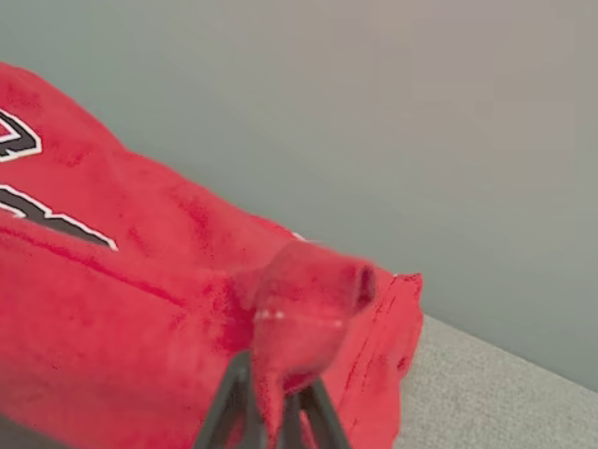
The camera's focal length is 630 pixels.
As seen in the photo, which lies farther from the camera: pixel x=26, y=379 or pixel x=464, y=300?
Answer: Pixel x=464, y=300.
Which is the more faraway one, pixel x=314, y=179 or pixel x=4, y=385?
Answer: Pixel x=314, y=179.
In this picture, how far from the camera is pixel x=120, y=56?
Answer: About 54.0 cm.
